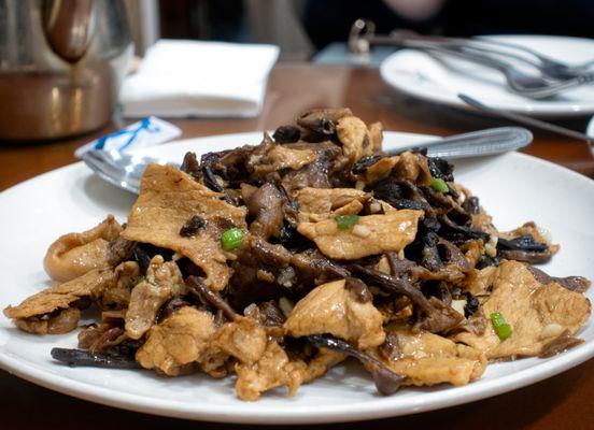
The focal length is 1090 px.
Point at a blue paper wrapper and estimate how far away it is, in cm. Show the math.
Position in the image: (135, 137)
Endpoints: (74, 152), (178, 127)
Size in pixels = √((178 − 74)² + (152 − 127)²) = 107 px
Actual size ≈ 6.1 cm
Depth = focal length × actual size ÷ size in pixels = 1090 × 6.1 ÷ 107 = 62.1 cm
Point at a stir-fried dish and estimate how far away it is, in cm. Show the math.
Position in the image: (306, 268)
Endpoints: (9, 306), (585, 281)
Size in pixels = √((585 − 9)² + (306 − 281)²) = 577 px
Actual size ≈ 21.5 cm
Depth = focal length × actual size ÷ size in pixels = 1090 × 21.5 ÷ 577 = 40.6 cm
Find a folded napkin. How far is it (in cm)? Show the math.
Position in the image: (199, 80)
Endpoints: (122, 89), (269, 71)
Size in pixels = √((269 − 122)² + (89 − 71)²) = 148 px
Actual size ≈ 10.0 cm
Depth = focal length × actual size ÷ size in pixels = 1090 × 10.0 ÷ 148 = 73.6 cm
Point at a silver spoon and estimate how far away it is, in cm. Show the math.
Position in the image: (437, 146)
Endpoints: (92, 169), (531, 140)
Size in pixels = √((531 − 92)² + (169 − 140)²) = 440 px
Actual size ≈ 21.3 cm
Depth = focal length × actual size ÷ size in pixels = 1090 × 21.3 ÷ 440 = 52.8 cm
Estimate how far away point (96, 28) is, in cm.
64.2
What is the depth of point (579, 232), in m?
0.459
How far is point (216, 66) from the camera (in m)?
0.768
